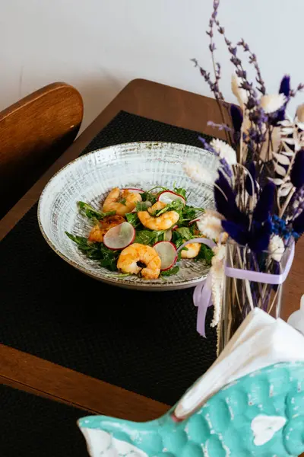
Q1. In terms of distance to the camera, which is greater: pixel 20,295 or the glass vase?
A1. Pixel 20,295

Q2. Tell me the distance from the camera to the white ceramic plate.
A2. Approximately 1.49 meters

Q3. I need to know if the sliced radish at 119,236 is closer than 0.66 meters to the camera.
A3. No

